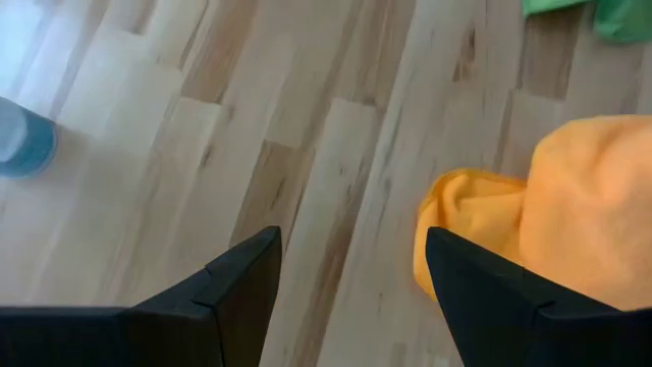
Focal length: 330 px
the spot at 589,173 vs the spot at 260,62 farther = the spot at 260,62
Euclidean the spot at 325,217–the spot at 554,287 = 19.1 cm
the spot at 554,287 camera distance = 6.6 cm
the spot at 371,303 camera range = 23.8 cm
